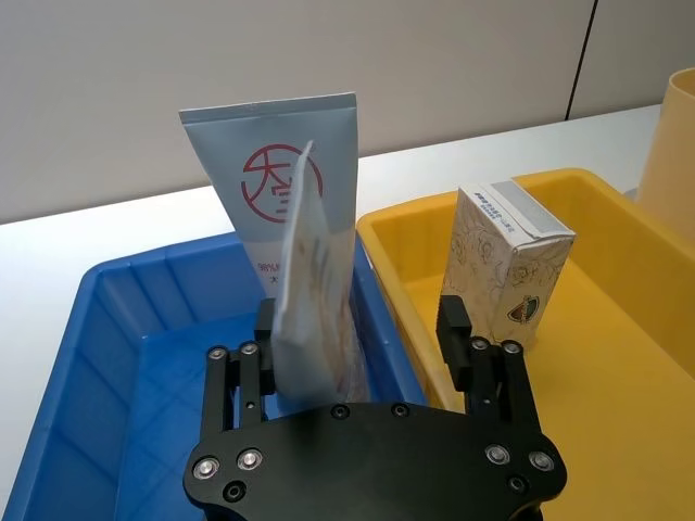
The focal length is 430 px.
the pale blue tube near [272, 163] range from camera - 16.9 cm.
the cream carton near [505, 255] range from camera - 20.8 cm.
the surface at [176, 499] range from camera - 22.2 cm.
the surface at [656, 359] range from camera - 26.7 cm.
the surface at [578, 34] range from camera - 47.6 cm.
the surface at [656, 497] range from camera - 21.2 cm.
